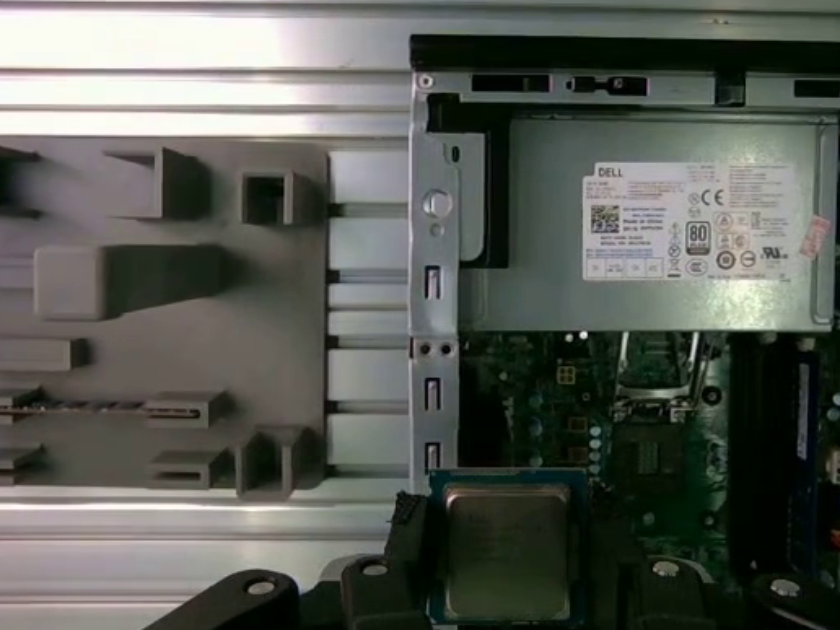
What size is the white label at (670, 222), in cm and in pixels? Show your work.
Actual size ~ 7.7 cm
Endpoints: (583, 222), (793, 222)
Apparent size = 793 - 583 = 210 px
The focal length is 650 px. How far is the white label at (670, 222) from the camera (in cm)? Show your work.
Distance from the camera = focal length * actual size / apparent size = 650 * 7.7 / 210 = 23.8 cm
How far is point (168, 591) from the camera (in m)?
0.389
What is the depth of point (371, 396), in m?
0.391
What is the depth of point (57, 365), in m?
0.370
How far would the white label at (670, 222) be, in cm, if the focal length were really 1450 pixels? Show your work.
Distance from the camera = focal length * actual size / apparent size = 1450 * 7.7 / 210 = 53.2 cm
